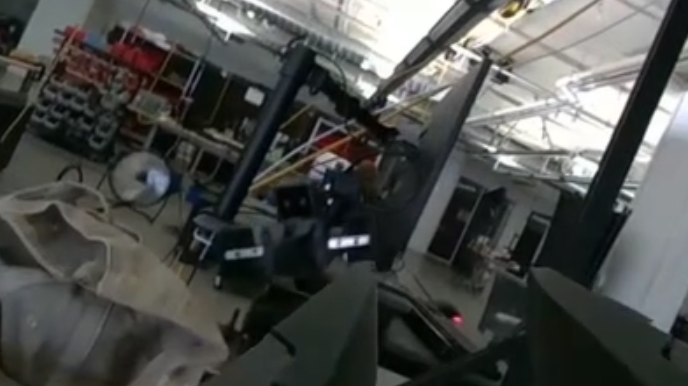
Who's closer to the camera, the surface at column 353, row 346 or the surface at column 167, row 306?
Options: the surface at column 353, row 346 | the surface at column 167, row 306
the surface at column 353, row 346
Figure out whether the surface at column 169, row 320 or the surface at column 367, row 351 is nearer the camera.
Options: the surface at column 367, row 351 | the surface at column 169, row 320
the surface at column 367, row 351
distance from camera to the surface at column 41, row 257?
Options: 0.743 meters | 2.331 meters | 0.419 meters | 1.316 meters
0.419 meters
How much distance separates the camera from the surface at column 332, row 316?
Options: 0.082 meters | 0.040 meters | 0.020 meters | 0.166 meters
0.082 meters
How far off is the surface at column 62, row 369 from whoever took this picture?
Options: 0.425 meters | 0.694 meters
0.425 meters
